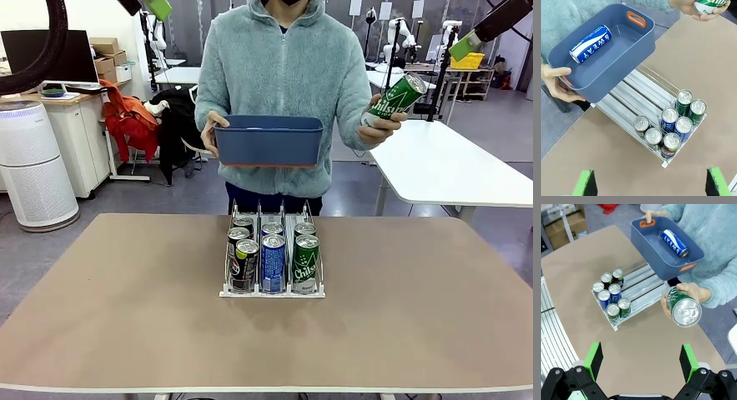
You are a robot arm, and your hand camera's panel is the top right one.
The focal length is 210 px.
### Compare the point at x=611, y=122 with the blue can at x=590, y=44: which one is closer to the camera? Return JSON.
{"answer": "blue can at x=590, y=44"}

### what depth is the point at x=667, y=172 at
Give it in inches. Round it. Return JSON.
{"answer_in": 27}

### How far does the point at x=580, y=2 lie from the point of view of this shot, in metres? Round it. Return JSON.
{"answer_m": 0.62}

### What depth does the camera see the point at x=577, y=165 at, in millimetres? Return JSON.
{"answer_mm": 721}

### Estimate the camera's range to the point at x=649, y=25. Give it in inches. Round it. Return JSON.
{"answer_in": 23}

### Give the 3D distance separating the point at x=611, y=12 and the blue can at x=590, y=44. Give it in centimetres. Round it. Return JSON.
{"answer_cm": 14}

